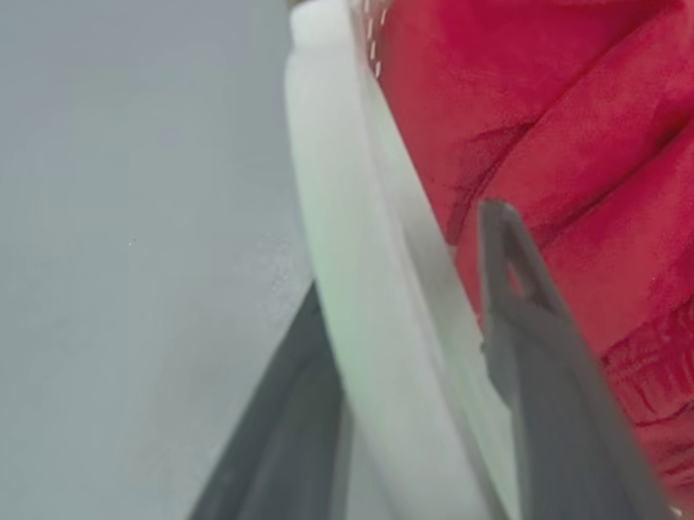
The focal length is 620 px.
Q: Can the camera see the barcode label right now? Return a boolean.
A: false
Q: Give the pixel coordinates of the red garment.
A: (x=693, y=163)
